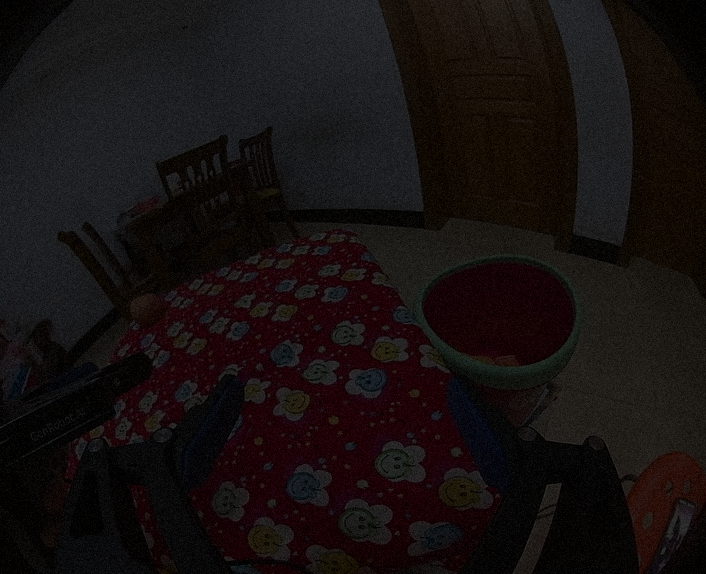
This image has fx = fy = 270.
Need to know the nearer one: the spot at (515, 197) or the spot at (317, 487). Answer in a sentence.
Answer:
It looks like the spot at (317, 487) is nearer.
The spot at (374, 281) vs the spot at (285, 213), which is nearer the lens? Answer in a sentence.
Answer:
That would be the spot at (374, 281).
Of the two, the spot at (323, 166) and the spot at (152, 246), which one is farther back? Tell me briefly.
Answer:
The spot at (323, 166), by depth.
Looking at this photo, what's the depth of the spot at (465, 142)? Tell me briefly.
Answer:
1.41 metres or so.
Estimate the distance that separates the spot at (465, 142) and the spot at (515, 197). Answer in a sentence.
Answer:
My estimate is 0.48 metres.
